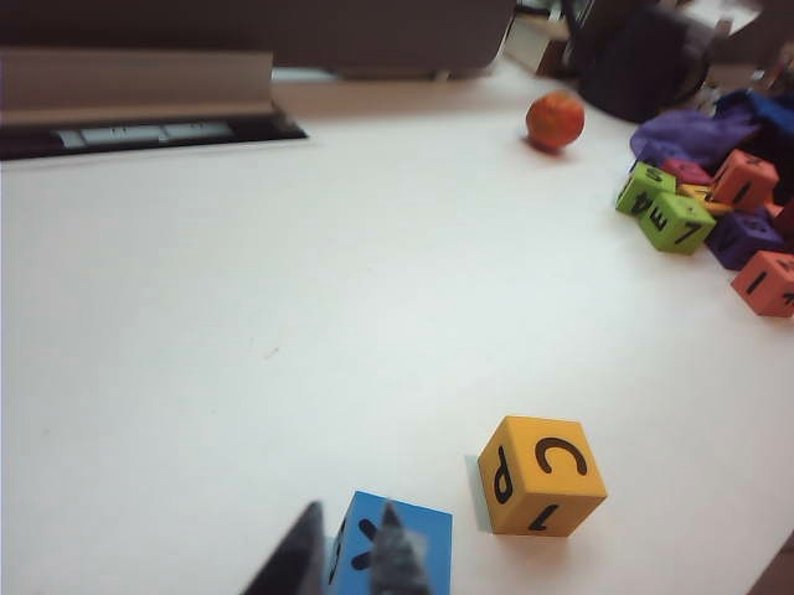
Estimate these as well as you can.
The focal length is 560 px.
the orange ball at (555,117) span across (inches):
3.0
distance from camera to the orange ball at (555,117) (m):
0.765
